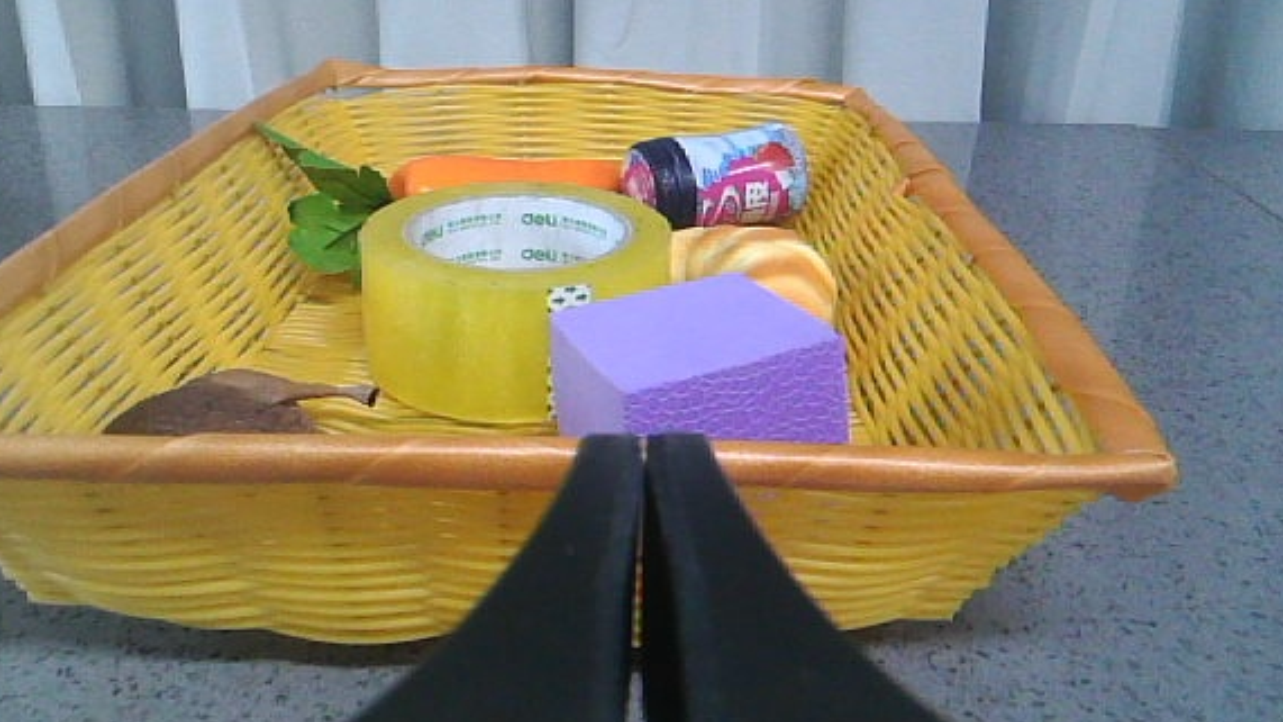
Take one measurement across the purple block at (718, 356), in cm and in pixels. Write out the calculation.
True size ≈ 7.7 cm
Endpoints: (550, 350), (847, 361)
Apparent size = √((847 − 550)² + (361 − 350)²) = 297 px
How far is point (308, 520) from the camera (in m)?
0.228
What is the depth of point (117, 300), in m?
0.328
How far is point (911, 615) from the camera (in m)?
0.265
